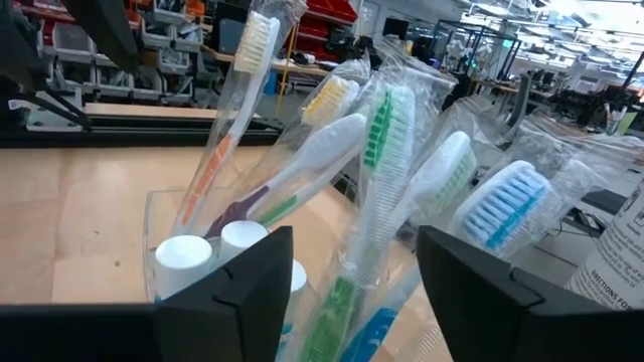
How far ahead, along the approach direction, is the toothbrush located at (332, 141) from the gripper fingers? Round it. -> Close to 4 cm.
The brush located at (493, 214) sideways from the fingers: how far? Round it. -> Roughly 4 cm to the right.
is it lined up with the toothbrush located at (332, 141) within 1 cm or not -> No.
